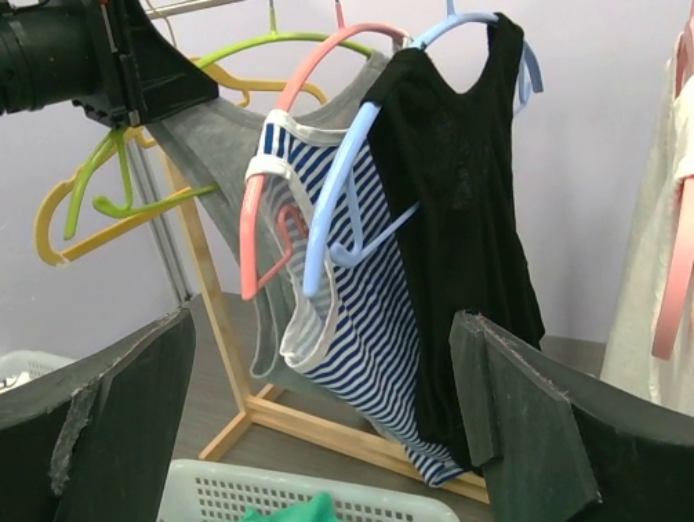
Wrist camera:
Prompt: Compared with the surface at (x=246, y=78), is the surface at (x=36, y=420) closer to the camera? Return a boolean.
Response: true

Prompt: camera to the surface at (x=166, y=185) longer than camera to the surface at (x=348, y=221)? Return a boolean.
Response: true

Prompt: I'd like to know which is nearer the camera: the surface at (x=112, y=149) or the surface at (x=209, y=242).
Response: surface at (x=112, y=149)

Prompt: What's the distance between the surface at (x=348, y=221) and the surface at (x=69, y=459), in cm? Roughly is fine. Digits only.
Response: 25

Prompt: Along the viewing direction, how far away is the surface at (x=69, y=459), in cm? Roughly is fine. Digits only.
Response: 8

